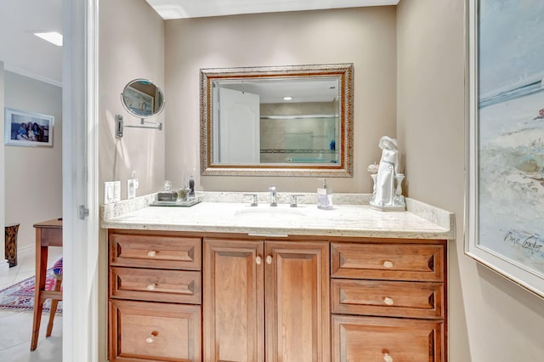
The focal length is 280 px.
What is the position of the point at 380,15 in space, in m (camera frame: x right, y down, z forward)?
(0.78, -1.19, 1.98)

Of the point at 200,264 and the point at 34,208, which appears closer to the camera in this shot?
the point at 200,264

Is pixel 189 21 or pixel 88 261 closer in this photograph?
pixel 88 261

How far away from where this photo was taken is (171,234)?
1467 millimetres

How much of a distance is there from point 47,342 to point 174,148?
1624 mm

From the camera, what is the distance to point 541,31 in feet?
2.35

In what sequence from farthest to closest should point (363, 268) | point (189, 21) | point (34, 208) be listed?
point (34, 208), point (189, 21), point (363, 268)

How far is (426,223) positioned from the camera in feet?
4.65

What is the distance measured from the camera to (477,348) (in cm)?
110

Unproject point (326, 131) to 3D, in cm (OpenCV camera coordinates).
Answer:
(41, -37, 205)

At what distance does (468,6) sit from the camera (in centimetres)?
104

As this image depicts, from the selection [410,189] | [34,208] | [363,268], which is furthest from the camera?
[34,208]

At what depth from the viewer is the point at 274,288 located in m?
1.39

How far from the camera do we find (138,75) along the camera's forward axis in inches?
72.4

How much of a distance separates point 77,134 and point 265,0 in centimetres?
150

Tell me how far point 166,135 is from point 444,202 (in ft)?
6.37

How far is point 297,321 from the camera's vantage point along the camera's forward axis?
138cm

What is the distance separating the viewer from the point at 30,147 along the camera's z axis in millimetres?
3721

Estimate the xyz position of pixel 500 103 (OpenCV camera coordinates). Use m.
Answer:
(0.72, -0.25, 0.87)

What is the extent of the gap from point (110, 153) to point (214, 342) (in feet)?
3.88

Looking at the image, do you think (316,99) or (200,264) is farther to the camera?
(316,99)

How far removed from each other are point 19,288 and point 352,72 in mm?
3644

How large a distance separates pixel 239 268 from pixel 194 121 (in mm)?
1271
